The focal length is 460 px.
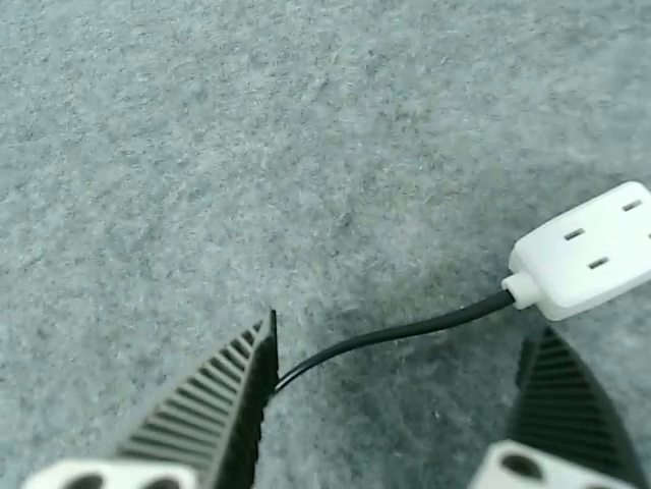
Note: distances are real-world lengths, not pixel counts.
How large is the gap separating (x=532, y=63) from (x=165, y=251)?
0.190m

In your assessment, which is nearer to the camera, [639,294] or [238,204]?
[639,294]

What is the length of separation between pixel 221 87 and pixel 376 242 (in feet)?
0.432

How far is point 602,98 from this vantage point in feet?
0.647

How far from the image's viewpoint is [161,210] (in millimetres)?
219

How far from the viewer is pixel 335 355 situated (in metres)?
0.170

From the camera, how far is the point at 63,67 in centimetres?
28.8

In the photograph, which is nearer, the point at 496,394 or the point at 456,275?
the point at 496,394

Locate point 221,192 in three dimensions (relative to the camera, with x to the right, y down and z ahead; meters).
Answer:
(-0.049, -0.025, 0.217)

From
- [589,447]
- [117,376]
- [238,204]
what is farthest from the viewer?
[238,204]

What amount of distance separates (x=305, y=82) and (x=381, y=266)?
11.4 centimetres

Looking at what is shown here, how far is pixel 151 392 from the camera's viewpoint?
7.14 inches

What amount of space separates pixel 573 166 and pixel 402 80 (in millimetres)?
89

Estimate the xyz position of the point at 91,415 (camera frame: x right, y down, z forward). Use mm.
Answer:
(-92, 67, 182)

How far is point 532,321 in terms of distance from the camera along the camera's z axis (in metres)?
0.163

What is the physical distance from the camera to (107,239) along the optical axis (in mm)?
217

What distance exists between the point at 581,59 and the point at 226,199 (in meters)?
0.175

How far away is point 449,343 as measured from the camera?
6.52 inches

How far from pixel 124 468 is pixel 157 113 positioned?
0.216m

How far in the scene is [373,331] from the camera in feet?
0.554

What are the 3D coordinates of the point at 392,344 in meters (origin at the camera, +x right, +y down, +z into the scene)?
(0.025, 0.037, 0.170)

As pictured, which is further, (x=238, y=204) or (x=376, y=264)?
(x=238, y=204)

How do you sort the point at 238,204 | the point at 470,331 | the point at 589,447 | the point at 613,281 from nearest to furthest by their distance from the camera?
the point at 589,447, the point at 613,281, the point at 470,331, the point at 238,204
